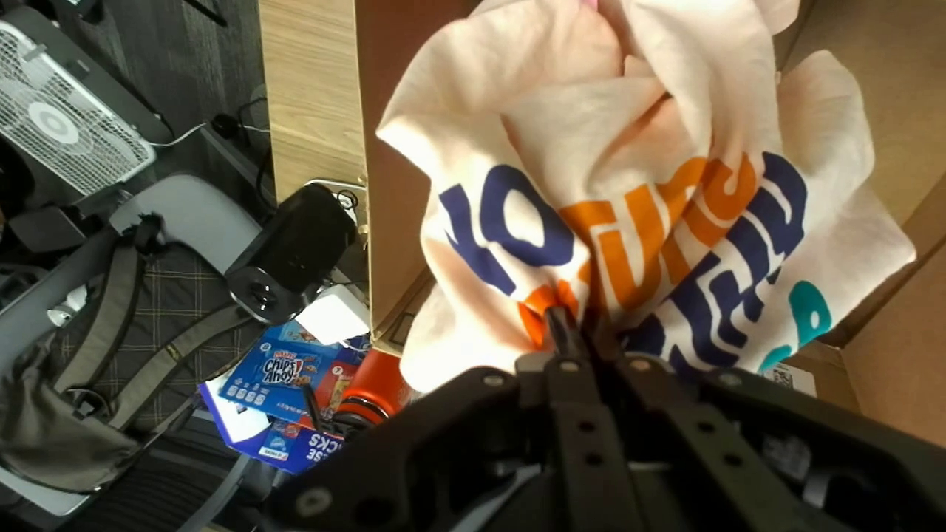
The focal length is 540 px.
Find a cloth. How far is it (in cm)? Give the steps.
Location: (652, 202)
Opposite edges: (430, 197), (871, 169)
Span in the image = sqrt((871 - 430)**2 + (197 - 169)**2) = 442 px
Real span ~ 14.2 cm
Distance from the camera = focal length * real span / span in the image = 540 * 14.2 / 442 = 17.3 cm
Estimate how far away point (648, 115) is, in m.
0.177
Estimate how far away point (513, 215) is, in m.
0.155
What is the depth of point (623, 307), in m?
0.155
